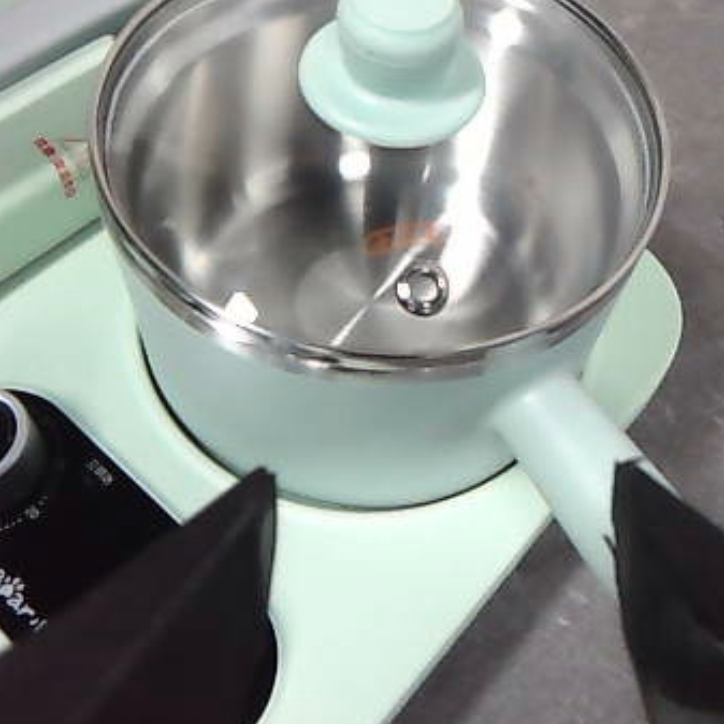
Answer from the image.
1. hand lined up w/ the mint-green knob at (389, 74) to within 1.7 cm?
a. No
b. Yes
a
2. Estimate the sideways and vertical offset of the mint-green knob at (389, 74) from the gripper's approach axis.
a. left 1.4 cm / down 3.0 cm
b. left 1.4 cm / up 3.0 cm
b
